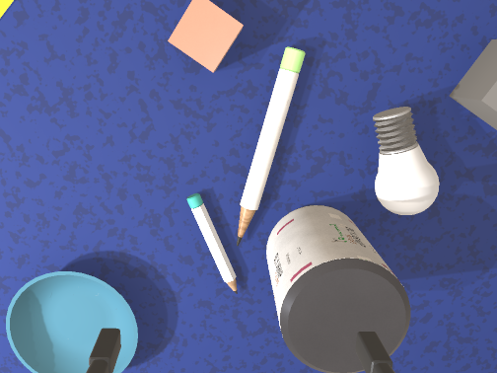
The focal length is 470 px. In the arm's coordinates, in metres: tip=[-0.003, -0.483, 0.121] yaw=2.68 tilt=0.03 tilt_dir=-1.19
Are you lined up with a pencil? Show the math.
Pencil: at (212, 240)
Going straight down, the gripper lands at: (234, 199)
Offset right in the picture: about -0.016 m
Offset up in the picture: about -0.030 m
Picture right, in the arm's axes = (cos(yaw), sin(yaw)) = (cos(2.68), sin(2.68)) = (-0.895, 0.445)
Picture up, in the arm's axes = (-sin(yaw), cos(yaw)) = (-0.445, -0.895)
Move = offset right * picture right + offset up * picture up = -0.016 * (-0.895, 0.445) + (-0.030) * (-0.445, -0.895) = (0.028, 0.020) m
Goal = tip + move = (-0.003, -0.483) + (0.028, 0.020) = (0.025, -0.463) m
Length of the move = sqrt(0.028^2 + 0.020^2) = 0.034 m
Lined up (within 0.02 m)? 0.034 >= 0.02, so no
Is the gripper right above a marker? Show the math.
Marker: at (269, 136)
Going straight down, the gripper lands at: (234, 199)
Offset right in the picture: about 0.023 m
Offset up in the picture: about 0.050 m
Picture right, in the arm's axes = (cos(yaw), sin(yaw)) = (cos(2.68), sin(2.68)) = (-0.895, 0.445)
Picture up, in the arm's axes = (-sin(yaw), cos(yaw)) = (-0.445, -0.895)
Move = offset right * picture right + offset up * picture up = 0.023 * (-0.895, 0.445) + 0.050 * (-0.445, -0.895) = (-0.043, -0.035) m
Goal = tip + move = (-0.003, -0.483) + (-0.043, -0.035) = (-0.046, -0.518) m
Length of the move = sqrt((-0.043)^2 + (-0.035)^2) = 0.055 m
Lined up (within 0.02 m)? 0.055 >= 0.02, so no
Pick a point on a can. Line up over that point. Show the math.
Can: at (332, 289)
Going straight down, the gripper lands at: (234, 199)
Offset right in the picture: about 0.053 m
Offset up in the picture: about -0.019 m
Picture right, in the arm's axes = (cos(yaw), sin(yaw)) = (cos(2.68), sin(2.68)) = (-0.895, 0.445)
Picture up, in the arm's axes = (-sin(yaw), cos(yaw)) = (-0.445, -0.895)
Move = offset right * picture right + offset up * picture up = 0.053 * (-0.895, 0.445) + (-0.019) * (-0.445, -0.895) = (-0.039, 0.041) m
Goal = tip + move = (-0.003, -0.483) + (-0.039, 0.041) = (-0.042, -0.442) m
Length of the move = sqrt((-0.039)^2 + 0.041^2) = 0.057 m
Lined up already (within 0.02 m)? 0.057 >= 0.02, so no
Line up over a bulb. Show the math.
Bulb: at (402, 165)
Going straight down, the gripper lands at: (234, 199)
Offset right in the picture: about 0.111 m
Offset up in the picture: about 0.036 m
Picture right, in the arm's axes = (cos(yaw), sin(yaw)) = (cos(2.68), sin(2.68)) = (-0.895, 0.445)
Picture up, in the arm's axes = (-sin(yaw), cos(yaw)) = (-0.445, -0.895)
Move = offset right * picture right + offset up * picture up = 0.111 * (-0.895, 0.445) + 0.036 * (-0.445, -0.895) = (-0.115, 0.017) m
Goal = tip + move = (-0.003, -0.483) + (-0.115, 0.017) = (-0.118, -0.466) m
Length of the move = sqrt((-0.115)^2 + 0.017^2) = 0.116 m
Lined up already (within 0.02 m)? 0.116 >= 0.02, so no
